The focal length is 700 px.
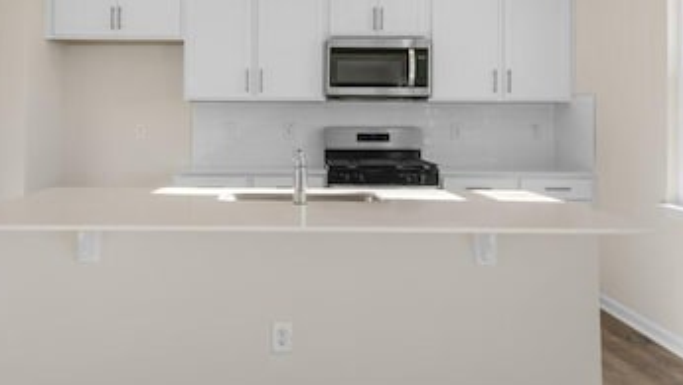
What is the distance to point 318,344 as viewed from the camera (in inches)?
99.0

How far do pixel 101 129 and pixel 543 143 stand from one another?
3.28m

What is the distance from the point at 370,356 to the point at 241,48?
2.88 m

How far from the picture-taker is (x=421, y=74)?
4.84 m

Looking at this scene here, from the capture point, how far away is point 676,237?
12.1 ft

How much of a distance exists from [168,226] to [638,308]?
3.03m

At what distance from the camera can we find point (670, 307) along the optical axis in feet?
12.4

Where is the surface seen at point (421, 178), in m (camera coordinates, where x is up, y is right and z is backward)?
(0.10, 0.52, -4.73)

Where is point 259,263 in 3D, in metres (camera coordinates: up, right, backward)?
(-0.25, -0.29, -2.49)

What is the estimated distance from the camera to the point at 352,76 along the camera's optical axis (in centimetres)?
480

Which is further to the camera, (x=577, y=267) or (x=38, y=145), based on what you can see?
(x=38, y=145)

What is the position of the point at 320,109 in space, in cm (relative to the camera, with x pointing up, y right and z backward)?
(62, -16, -520)

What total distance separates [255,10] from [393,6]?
0.96 m

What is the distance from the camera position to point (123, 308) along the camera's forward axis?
8.06 ft

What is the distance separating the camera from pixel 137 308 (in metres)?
2.46

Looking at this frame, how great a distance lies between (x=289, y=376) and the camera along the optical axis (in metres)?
2.52

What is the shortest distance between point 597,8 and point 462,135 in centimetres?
128

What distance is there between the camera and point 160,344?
8.12 ft

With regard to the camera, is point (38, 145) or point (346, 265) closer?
point (346, 265)

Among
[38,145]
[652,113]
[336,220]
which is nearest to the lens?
[336,220]

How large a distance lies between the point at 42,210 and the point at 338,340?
3.66 ft

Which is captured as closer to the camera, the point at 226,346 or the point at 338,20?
the point at 226,346

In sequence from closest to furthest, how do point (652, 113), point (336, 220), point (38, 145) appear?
1. point (336, 220)
2. point (652, 113)
3. point (38, 145)
